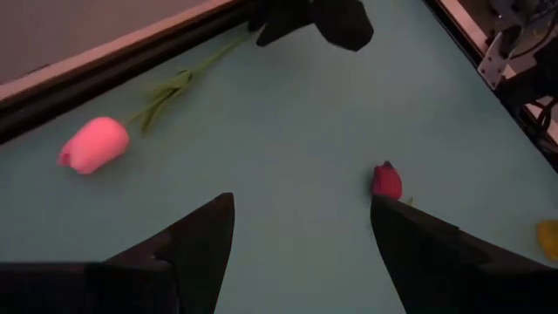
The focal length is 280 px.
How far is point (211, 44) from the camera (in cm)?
31.0
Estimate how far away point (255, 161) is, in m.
0.29
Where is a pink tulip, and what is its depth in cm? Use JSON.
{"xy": [99, 142], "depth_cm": 21.6}
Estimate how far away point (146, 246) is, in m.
0.07
